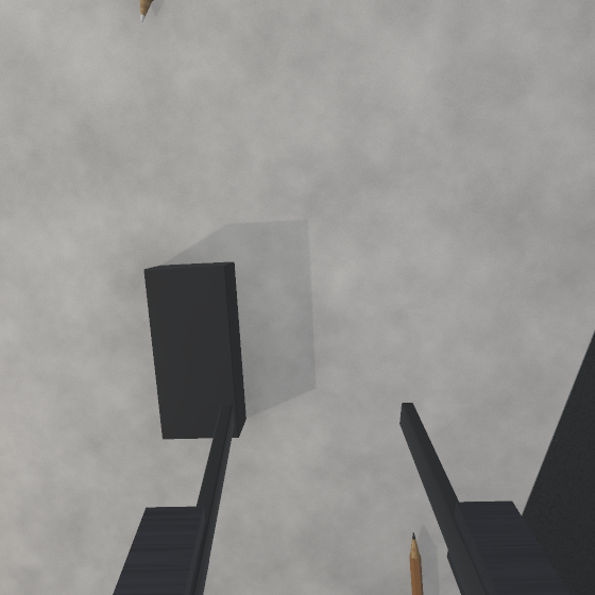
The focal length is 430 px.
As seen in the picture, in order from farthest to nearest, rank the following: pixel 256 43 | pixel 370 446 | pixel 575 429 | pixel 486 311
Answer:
pixel 575 429 → pixel 370 446 → pixel 486 311 → pixel 256 43

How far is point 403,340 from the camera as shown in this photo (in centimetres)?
31.2

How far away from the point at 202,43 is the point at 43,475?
35.1 centimetres

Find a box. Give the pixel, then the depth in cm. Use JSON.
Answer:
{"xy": [196, 346], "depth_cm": 29.0}

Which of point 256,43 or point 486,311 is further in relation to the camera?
point 486,311

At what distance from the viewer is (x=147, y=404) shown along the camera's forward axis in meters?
0.332

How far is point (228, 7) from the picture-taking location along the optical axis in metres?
0.283

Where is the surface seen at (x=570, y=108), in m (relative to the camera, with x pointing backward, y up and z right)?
(-0.281, 0.124, 0.179)

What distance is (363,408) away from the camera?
12.71 inches

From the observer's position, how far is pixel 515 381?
1.026ft

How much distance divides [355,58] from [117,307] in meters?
0.243

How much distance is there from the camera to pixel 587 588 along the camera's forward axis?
42.77 inches

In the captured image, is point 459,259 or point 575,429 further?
point 575,429

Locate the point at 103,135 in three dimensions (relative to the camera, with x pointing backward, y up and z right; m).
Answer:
(-0.301, 0.114, -0.136)

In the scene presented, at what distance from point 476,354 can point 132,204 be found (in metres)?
0.271

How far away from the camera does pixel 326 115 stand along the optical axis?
0.290 m

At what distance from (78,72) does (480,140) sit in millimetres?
279

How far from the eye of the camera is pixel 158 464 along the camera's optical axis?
340 millimetres
